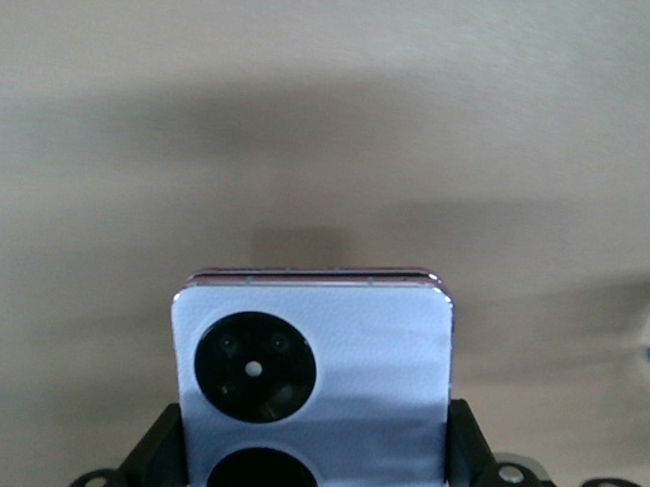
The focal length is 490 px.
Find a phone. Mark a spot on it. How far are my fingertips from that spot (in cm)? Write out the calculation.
Where the fingertips would meet: at (318, 415), depth ≈ 16.4 cm
Phone: at (314, 371), depth ≈ 12.9 cm
Ahead = object depth − fingertip depth = 12.9 − 16.4 = -3.5 cm
Right of the fingertips ≈ 0.2 cm
Down from the fingertips ≈ -2.4 cm
Distance = √(ahead² + right² + down²) = √((-3.5)² + 0.2² + (-2.4)²) = 4.2 cm
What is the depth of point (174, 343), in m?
0.130
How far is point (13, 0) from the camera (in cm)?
18.7
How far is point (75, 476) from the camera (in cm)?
25.4
